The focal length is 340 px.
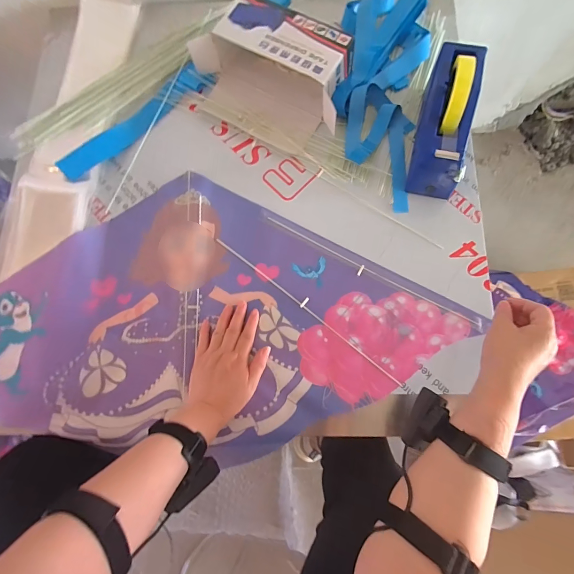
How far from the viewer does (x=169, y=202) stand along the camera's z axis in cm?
57.8

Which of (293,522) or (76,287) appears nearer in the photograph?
(76,287)

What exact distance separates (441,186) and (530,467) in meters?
0.723

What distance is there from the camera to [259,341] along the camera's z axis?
0.507 m

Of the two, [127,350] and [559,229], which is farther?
[559,229]

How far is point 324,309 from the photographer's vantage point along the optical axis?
0.508 m

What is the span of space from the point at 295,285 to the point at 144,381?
263mm

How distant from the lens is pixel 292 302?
515 millimetres

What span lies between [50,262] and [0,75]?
0.883 m

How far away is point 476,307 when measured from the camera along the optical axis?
18.96 inches

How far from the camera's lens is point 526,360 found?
13.68 inches

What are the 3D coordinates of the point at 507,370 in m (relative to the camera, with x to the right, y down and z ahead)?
(0.238, 0.090, 0.350)

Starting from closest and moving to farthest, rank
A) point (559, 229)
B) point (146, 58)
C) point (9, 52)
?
point (146, 58) → point (559, 229) → point (9, 52)

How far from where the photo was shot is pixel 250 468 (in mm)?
864

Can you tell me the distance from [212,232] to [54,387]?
0.319m

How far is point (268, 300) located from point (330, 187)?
21.4 cm

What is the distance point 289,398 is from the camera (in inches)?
19.01

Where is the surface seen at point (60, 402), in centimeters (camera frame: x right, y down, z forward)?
(-32.4, 16.7, 50.2)

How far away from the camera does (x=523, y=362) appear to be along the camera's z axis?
0.348m

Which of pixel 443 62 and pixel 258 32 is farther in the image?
pixel 258 32

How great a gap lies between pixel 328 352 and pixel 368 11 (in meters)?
0.602

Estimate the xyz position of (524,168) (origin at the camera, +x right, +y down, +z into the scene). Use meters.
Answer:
(0.722, -0.359, 0.991)

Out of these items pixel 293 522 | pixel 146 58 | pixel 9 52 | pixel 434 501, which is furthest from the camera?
pixel 9 52
